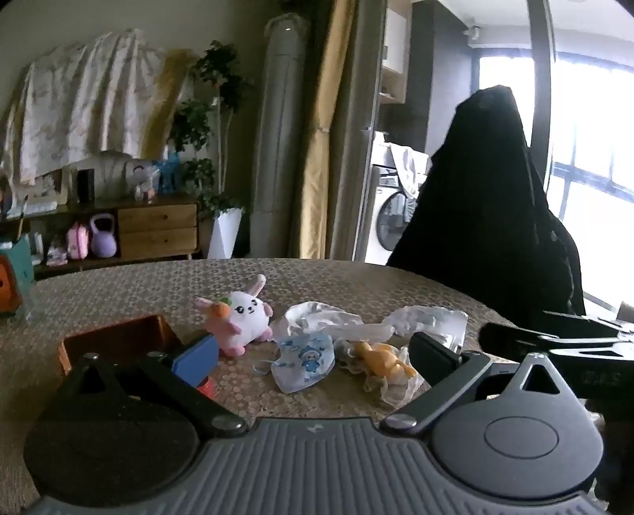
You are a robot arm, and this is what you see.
Query: How far from the camera would you say point (289,183) is?
Result: 186 cm
Query: Estimate the distance that separates point (197,316) and point (142,244).
Result: 130 cm
Query: Point (287,128) is how far from point (494,291)?
Result: 149 cm
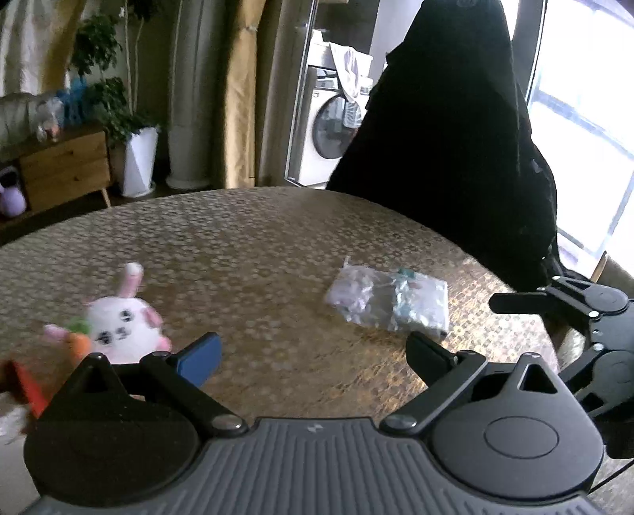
Query: How far from the camera would you say point (166,137) is?
Result: 152 cm
Query: Estimate the distance that separates point (486,102) and point (166,137).
Result: 167 cm
Query: Point (307,374) is how far from point (234,31)?
Result: 154 cm
